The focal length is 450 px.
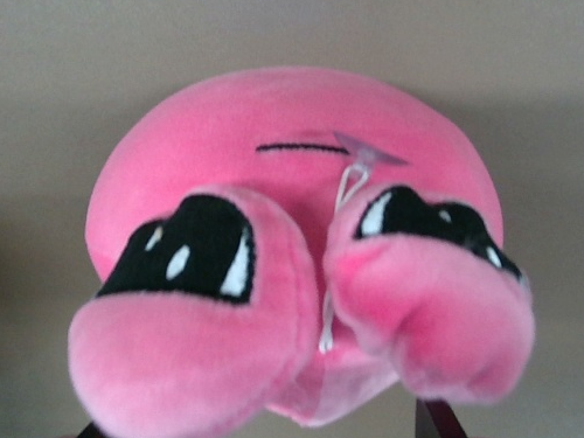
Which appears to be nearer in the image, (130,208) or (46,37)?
(130,208)

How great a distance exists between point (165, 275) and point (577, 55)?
9.85 inches

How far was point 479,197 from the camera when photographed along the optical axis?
16.2 cm

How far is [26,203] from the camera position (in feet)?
0.930

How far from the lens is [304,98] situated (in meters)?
0.155

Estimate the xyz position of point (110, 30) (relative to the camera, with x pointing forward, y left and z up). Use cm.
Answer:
(24.5, 9.5, 9.9)

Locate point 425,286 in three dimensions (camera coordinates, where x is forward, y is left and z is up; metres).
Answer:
(0.096, -0.029, -0.015)

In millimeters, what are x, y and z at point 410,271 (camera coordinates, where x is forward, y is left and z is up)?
(97, -26, -12)

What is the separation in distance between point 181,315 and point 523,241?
252 mm

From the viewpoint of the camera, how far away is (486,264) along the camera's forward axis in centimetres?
10.0

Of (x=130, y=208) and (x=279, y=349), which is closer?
(x=279, y=349)

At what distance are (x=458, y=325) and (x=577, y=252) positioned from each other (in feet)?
0.783

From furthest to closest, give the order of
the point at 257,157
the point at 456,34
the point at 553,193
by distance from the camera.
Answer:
the point at 553,193 > the point at 456,34 > the point at 257,157

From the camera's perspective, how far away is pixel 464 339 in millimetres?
91

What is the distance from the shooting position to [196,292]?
94mm

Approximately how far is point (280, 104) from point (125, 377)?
3.94 inches

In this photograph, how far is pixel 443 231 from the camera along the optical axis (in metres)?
0.104

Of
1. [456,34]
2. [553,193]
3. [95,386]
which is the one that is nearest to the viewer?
[95,386]

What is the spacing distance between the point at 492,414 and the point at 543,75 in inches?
9.60

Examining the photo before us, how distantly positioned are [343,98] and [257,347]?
3.89 inches

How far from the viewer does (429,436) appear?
0.412 ft

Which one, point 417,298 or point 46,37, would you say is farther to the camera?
point 46,37

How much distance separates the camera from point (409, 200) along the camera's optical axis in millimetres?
111
